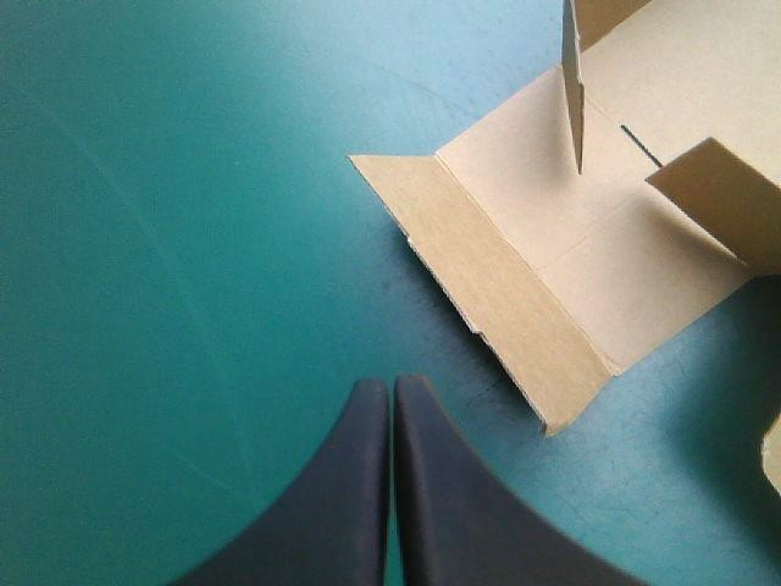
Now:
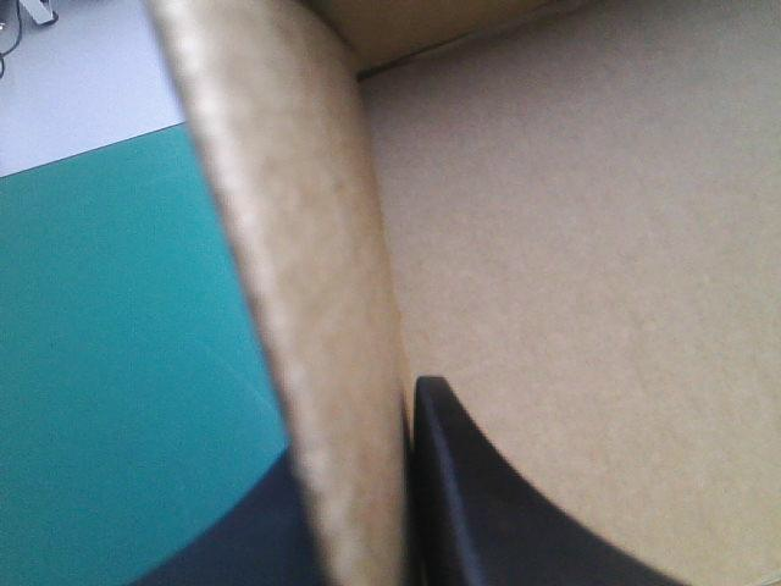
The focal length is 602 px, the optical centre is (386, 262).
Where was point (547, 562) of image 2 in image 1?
on the gripper
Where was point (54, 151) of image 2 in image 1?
out of view
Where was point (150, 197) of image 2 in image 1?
out of view
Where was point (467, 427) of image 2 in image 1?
on the gripper
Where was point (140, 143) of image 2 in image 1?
out of view
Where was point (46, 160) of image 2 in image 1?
out of view
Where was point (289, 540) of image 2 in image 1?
on the gripper
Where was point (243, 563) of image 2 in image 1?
on the gripper
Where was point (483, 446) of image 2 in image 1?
on the gripper
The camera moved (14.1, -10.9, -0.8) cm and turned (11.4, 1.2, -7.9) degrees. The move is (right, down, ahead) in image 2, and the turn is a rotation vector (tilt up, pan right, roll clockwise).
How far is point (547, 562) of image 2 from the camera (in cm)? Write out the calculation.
Same point in image 1: it moves with the camera, so can't triangulate
Depth by eye: about 6.1 cm
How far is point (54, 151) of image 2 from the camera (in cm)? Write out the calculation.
Same point in image 1: out of view, so can't triangulate
Depth by eye: about 54.5 cm
